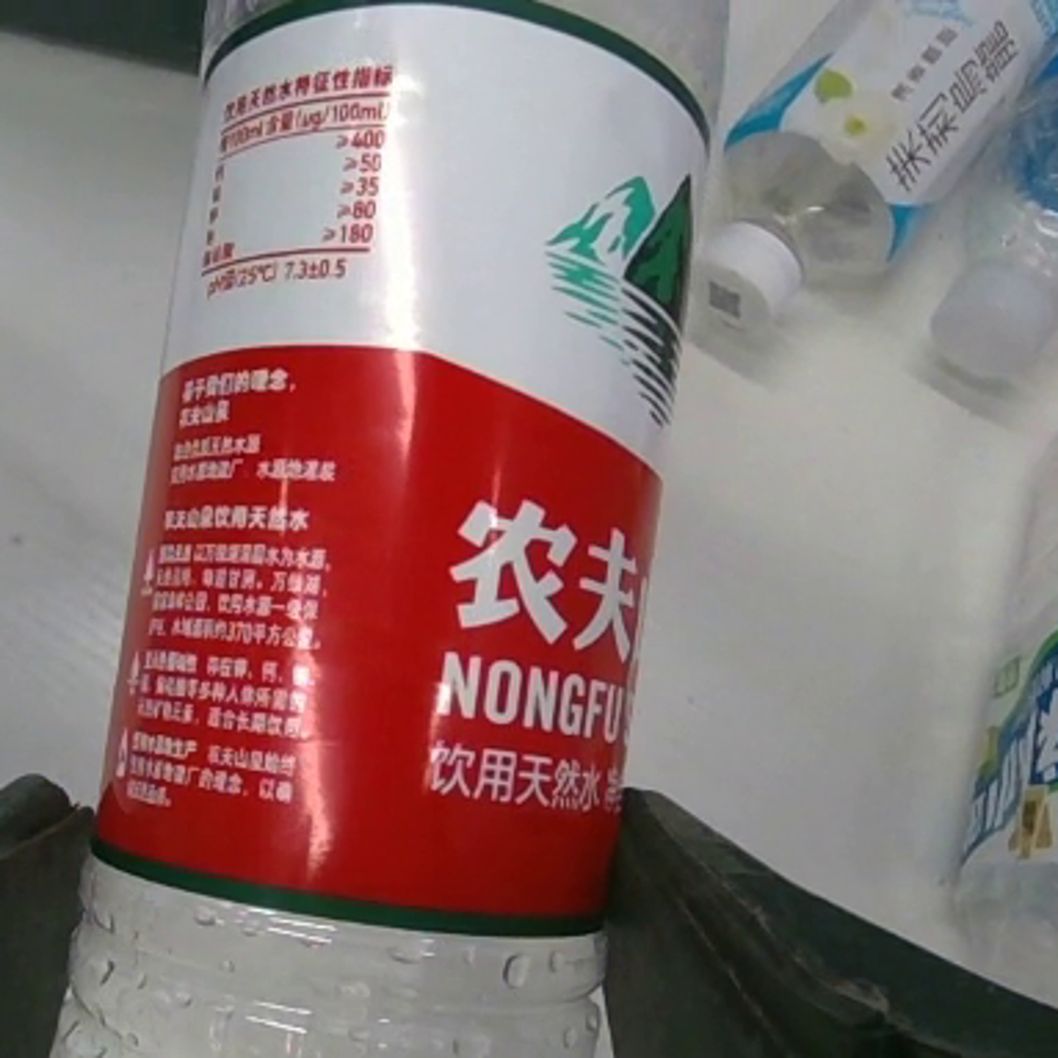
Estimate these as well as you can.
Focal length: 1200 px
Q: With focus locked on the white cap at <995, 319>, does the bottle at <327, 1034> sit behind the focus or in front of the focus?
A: in front of the focus
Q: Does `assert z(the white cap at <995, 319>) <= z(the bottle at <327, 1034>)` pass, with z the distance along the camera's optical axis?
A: no
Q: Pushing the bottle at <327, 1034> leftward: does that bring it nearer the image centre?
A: no
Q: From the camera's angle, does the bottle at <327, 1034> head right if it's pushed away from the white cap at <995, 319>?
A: no
